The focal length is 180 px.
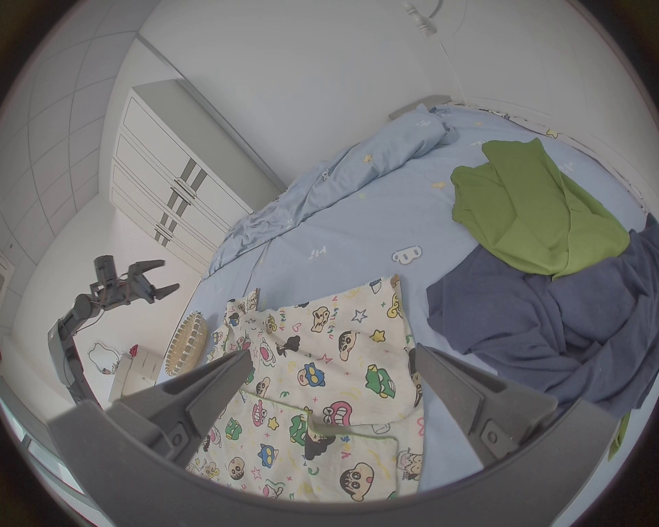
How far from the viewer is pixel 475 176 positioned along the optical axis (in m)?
0.204

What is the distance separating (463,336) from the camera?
0.476 ft

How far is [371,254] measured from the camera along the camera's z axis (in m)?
0.338

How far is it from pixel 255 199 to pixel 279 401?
1443 mm

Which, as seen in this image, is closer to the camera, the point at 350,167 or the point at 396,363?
the point at 396,363

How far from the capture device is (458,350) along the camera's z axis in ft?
0.493

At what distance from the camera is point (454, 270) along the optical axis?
0.212 meters

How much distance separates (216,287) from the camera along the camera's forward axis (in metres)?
0.848

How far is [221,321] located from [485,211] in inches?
29.79

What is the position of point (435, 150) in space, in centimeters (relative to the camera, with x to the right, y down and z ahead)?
(31.5, -33.5, 41.8)

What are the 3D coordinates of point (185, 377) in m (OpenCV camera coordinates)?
(-0.057, 0.045, 0.051)

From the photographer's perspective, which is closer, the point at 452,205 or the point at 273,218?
the point at 452,205

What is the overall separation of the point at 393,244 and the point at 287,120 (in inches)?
58.35

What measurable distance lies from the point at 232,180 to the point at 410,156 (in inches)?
50.49

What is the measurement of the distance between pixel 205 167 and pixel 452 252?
149.8 centimetres

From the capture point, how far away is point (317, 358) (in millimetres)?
263

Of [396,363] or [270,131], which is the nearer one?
[396,363]

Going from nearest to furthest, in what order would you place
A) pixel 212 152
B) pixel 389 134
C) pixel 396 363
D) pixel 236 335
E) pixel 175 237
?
1. pixel 396 363
2. pixel 236 335
3. pixel 389 134
4. pixel 212 152
5. pixel 175 237

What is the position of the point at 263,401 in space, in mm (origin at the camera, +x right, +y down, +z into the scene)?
(-117, 244, 257)

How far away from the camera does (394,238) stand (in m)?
0.324

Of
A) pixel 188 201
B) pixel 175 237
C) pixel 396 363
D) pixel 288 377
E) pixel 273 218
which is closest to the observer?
pixel 396 363

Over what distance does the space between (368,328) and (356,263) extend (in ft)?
0.454

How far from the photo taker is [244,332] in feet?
1.322
